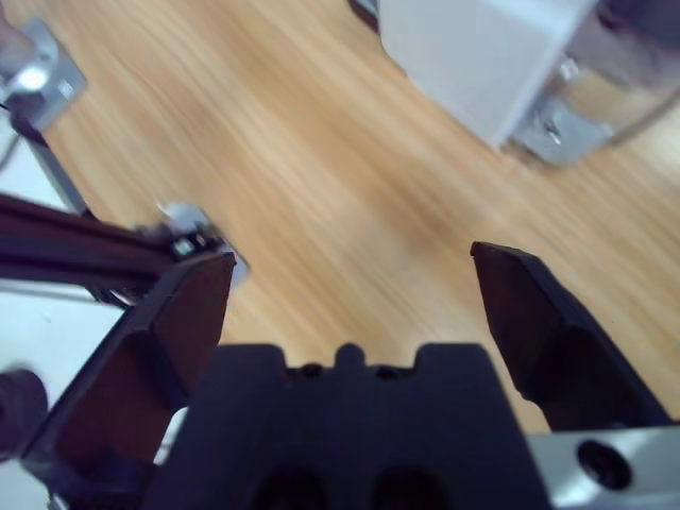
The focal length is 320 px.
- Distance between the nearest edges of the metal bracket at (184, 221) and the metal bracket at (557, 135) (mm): 288
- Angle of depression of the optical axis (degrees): 75
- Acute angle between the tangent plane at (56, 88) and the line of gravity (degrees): 84
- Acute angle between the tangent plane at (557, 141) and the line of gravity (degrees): 0
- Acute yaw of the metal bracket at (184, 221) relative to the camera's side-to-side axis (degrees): 40
